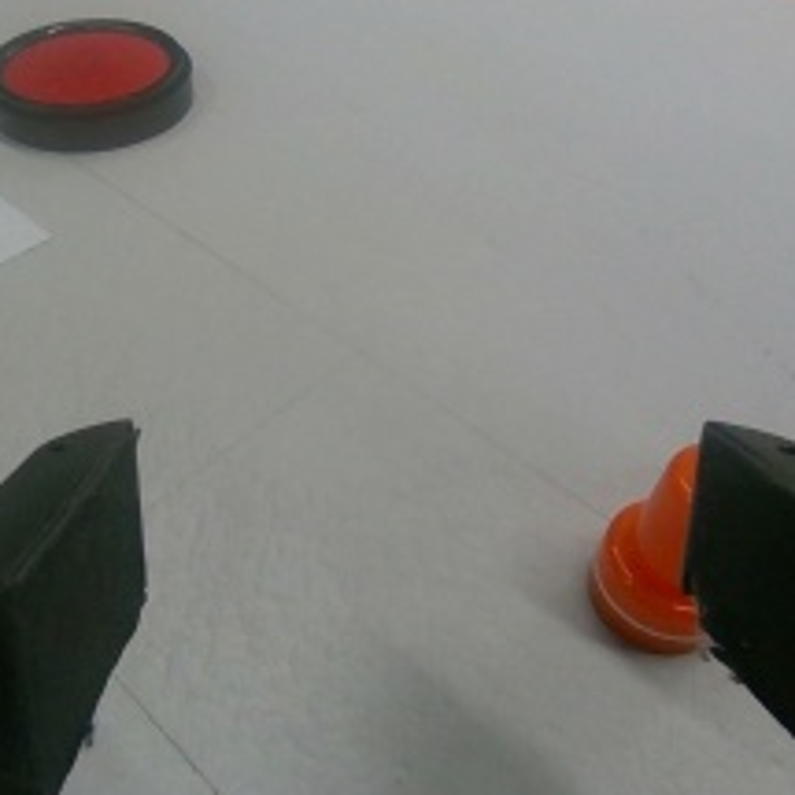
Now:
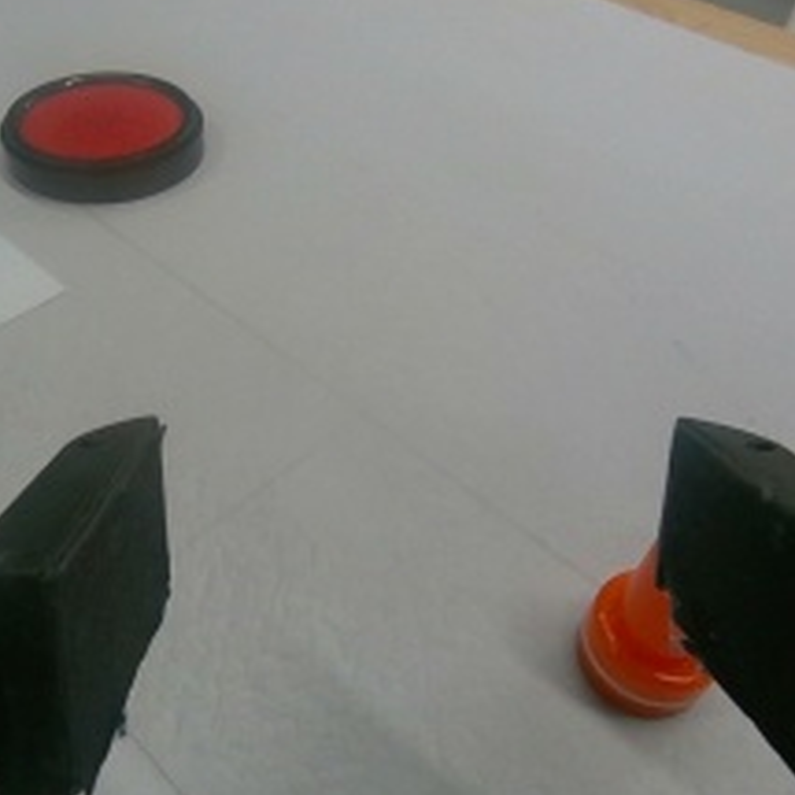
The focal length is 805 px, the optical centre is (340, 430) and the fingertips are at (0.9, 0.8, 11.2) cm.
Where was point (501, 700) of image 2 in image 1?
[508, 638]
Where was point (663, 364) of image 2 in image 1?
[675, 298]
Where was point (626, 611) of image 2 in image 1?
[639, 543]
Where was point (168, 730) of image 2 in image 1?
[157, 675]
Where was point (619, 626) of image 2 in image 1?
[632, 558]
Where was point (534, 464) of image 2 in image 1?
[540, 400]
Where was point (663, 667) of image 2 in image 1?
[678, 598]
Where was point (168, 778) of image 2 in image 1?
[156, 723]
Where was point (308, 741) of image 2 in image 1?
[306, 683]
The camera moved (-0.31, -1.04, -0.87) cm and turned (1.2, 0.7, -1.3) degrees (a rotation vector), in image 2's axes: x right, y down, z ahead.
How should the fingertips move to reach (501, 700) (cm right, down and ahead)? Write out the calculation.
Same point in image 1: (508, 638)
Lens distortion: small
Without the rotation = (508, 638) rotated by (-1.2, -0.7, 1.3) degrees = (494, 659)
Shift in y = 659 - 700 = -41 px
Pixels from centre = 659 - 430 = 229 px
Depth = (focal length * move down - pixels from centre * move ahead) / shift = (805 * (-1.04) - 229 * (-0.87)) / (-41) = (-837.2 - (-199.23)) / (-41) = -637.97 / (-41) = 15.6 cm
Right of the camera = (x - centre x) * depth / focal length = (501 - 340) * 15.6 / 805 = 3.1 cm
Down from the camera = (y - centre y) * depth / focal length = (700 - 430) * 15.6 / 805 = 5.2 cm
From the fingertips = (right, down, depth) - fingertips = (3.1, 5.2, 15.6) - (0.9, 0.8, 11.2) = (2.2, 4.4, 4.4) cm
Would closing now pinch that exact spot? no
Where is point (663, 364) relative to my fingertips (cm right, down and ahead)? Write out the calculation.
Same point in image 1: (675, 298)
Lens distortion: small
Without the rotation = (675, 298) rotated by (-1.2, -0.7, 1.3) degrees = (665, 323)
Shift in y = 323 - 364 = -41 px
Pixels from centre = 323 - 430 = -107 px
Depth = (focal length * move down - pixels from centre * move ahead) / shift = (805 * (-1.04) - (-107) * (-0.87)) / (-41) = (-837.2 - 93.09) / (-41) = -930.29 / (-41) = 22.7 cm
Right of the camera = (x - centre x) * depth / focal length = (663 - 340) * 22.7 / 805 = 9.1 cm
Down from the camera = (y - centre y) * depth / focal length = (364 - 430) * 22.7 / 805 = -1.9 cm
From the fingertips = (right, down, depth) - fingertips = (9.1, -1.9, 22.7) - (0.9, 0.8, 11.2) = (8.2, -2.7, 11.5) cm
Would closing now pinch that exact spot? no
